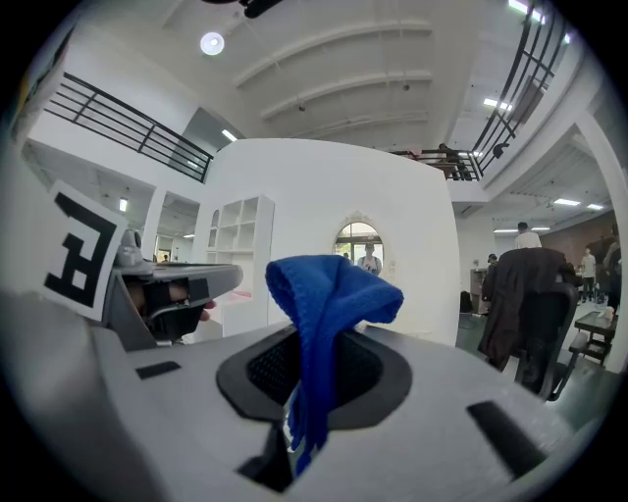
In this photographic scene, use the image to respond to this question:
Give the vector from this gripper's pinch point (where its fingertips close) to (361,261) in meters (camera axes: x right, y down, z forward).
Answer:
(0.412, 0.079, 1.164)

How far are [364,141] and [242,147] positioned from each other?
431.9 centimetres

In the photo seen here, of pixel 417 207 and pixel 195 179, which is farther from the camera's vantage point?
pixel 195 179

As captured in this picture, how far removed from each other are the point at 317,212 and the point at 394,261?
0.873 m

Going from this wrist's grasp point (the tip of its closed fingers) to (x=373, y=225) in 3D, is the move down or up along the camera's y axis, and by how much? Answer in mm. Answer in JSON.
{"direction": "up", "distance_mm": 243}

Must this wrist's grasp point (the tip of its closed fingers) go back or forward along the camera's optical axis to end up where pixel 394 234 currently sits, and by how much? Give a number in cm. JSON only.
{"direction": "forward", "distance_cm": 106.5}

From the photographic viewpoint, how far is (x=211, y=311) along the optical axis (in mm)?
1104

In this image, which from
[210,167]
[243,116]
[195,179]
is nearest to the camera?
[195,179]

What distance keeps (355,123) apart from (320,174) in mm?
4312

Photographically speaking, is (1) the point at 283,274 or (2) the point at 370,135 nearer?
(1) the point at 283,274

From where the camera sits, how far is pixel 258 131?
4.189m

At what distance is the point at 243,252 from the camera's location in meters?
1.603

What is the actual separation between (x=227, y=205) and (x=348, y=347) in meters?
2.223

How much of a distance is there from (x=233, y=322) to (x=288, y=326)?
4.648 ft

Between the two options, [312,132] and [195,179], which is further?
[312,132]

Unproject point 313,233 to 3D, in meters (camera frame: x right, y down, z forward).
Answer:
(-0.024, -0.127, 1.469)

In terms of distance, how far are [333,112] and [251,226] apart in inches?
190.40

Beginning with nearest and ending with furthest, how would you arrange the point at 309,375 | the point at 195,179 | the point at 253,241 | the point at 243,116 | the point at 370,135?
the point at 309,375 → the point at 253,241 → the point at 195,179 → the point at 243,116 → the point at 370,135

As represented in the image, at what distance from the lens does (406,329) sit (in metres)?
0.995

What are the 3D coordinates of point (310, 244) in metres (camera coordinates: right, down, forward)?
(-0.053, -0.018, 1.464)

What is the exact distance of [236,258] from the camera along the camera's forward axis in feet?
6.256

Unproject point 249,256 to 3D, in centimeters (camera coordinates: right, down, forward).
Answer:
(-85.0, 12.8, 179.9)

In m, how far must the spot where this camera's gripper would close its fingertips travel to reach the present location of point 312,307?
0.027

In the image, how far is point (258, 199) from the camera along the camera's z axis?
156.9 cm

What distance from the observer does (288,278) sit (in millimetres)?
92

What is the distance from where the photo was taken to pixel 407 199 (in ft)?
3.857

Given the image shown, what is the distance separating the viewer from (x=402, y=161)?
1.249m
